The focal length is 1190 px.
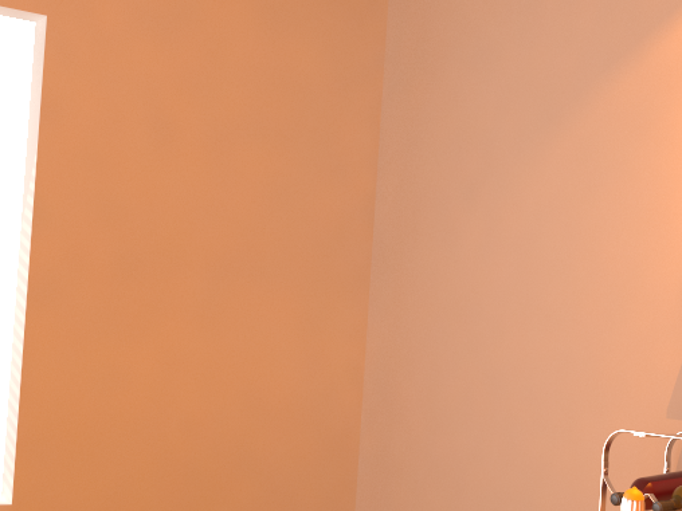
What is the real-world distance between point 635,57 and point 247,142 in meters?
1.22

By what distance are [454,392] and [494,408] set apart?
19cm

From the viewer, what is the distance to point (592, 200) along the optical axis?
3080 millimetres

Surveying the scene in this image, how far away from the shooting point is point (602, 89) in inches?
122

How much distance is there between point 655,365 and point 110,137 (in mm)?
1634

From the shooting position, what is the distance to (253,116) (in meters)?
3.67

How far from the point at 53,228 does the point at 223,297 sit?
1.87ft

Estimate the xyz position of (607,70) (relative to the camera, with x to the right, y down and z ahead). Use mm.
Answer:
(679, -471, 3084)

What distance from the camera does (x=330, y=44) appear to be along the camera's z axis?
3.83 m

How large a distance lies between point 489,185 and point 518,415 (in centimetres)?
67

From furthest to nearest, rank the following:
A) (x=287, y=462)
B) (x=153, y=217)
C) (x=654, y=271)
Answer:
(x=287, y=462)
(x=153, y=217)
(x=654, y=271)

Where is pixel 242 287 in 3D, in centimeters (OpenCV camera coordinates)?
(-30, 10, 363)

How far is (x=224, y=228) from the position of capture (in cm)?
361

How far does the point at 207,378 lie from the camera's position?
3560 mm

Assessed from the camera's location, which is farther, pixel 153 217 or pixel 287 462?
pixel 287 462

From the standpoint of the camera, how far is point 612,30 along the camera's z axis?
308 cm

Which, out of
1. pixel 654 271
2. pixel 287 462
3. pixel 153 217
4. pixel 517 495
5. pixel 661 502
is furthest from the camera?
pixel 287 462

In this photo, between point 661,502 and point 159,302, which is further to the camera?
point 159,302

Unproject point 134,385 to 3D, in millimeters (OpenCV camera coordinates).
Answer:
(-599, 378, 3432)

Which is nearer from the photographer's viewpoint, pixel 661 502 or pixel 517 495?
pixel 661 502

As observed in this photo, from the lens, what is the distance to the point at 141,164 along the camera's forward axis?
11.4 feet

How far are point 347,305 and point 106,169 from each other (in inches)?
35.9

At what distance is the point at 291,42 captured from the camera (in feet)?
12.3
